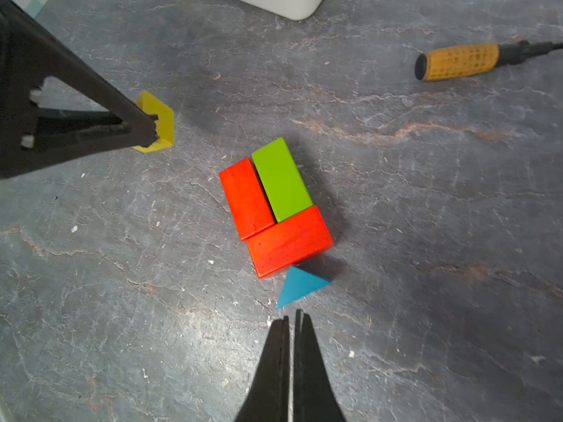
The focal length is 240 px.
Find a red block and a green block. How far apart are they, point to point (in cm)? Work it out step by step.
Red block: at (251, 210), depth ≈ 18.6 cm
Green block: at (288, 197), depth ≈ 18.2 cm
Offset in the image plane ≈ 3.1 cm
Depth offset = 18.6 - 18.2 = 0.4 cm
Total distance = √(offset in the image plane² + depth offset²) = √(3.1² + 0.4²) = 3.1 cm
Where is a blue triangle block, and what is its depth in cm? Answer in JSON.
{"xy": [302, 283], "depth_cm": 16.5}
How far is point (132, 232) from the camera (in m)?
0.243
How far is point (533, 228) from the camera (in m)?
0.166
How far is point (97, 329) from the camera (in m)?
0.225
